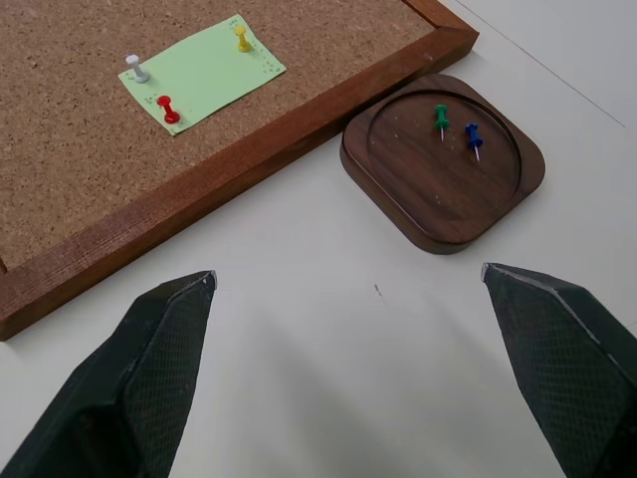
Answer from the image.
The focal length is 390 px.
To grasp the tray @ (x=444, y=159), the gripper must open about 9 centimeters.
